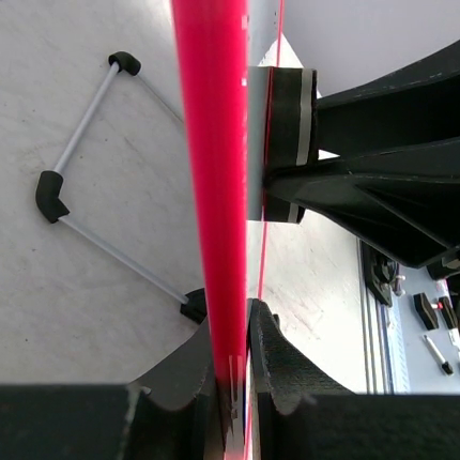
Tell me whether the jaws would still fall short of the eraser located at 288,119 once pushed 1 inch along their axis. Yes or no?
Yes
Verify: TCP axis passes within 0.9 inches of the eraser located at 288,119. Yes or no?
No
